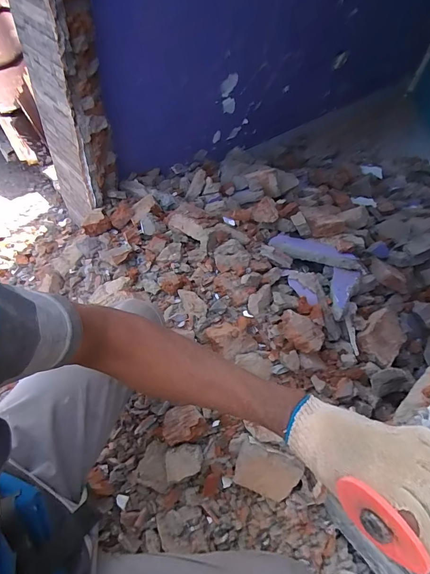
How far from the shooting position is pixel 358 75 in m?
1.566

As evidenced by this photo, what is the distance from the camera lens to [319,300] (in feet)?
2.804

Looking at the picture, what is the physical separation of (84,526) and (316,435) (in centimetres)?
34.7

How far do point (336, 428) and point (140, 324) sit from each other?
0.763ft

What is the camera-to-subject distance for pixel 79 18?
0.691m

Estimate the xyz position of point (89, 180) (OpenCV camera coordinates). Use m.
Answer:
(-0.342, -0.291, 0.920)

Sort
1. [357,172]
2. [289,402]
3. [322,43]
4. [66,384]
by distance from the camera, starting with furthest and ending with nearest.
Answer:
[357,172] > [322,43] > [66,384] > [289,402]

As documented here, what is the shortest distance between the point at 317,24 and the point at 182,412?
53.30 inches

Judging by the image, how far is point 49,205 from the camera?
54.67 inches

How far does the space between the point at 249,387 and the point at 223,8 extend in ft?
3.153

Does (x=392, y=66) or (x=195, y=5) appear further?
(x=392, y=66)

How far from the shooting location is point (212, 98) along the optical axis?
1.173m

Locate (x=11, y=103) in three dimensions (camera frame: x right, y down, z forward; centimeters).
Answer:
(-82.6, -74.5, 132.2)

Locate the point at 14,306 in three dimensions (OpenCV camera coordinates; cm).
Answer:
(-17.2, 1.6, 29.2)

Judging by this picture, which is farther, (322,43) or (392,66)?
(392,66)

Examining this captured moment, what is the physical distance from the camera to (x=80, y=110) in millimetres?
785

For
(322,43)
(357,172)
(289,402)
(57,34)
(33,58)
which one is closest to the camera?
(289,402)

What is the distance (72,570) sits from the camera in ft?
1.475

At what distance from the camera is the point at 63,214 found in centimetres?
134.6

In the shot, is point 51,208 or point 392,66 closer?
point 51,208

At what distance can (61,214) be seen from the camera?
134.9cm

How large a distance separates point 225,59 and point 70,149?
563mm

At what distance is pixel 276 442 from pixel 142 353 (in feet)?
1.507
